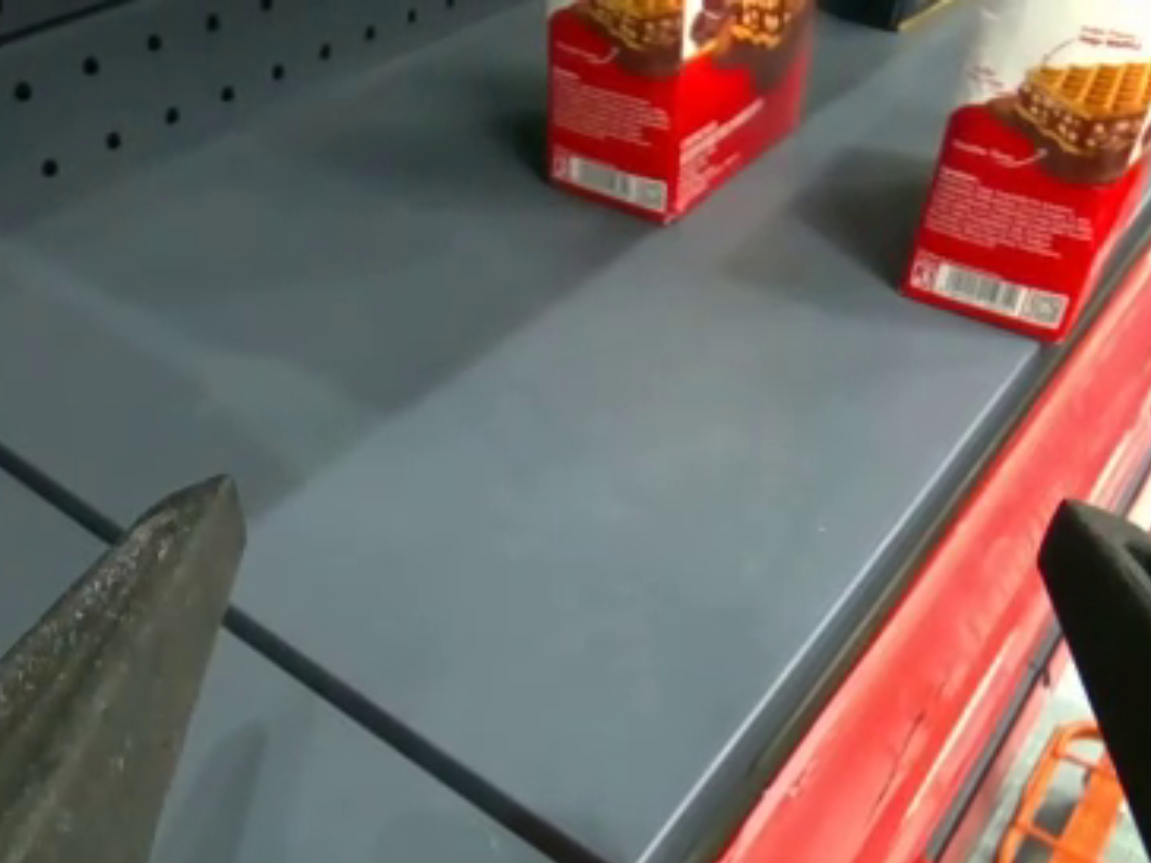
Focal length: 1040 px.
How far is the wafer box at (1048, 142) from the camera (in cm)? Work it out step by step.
Actual size ≈ 5.1 cm
Opposite edges: (959, 111), (1146, 178)
Size in pixels = √((1146 − 959)² + (178 − 111)²) = 199 px
Distance from the camera = focal length × actual size ÷ size in pixels = 1040 × 5.1 ÷ 199 = 26.7 cm
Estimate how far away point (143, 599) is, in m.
0.100
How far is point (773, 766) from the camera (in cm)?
19.9
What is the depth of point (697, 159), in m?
0.327
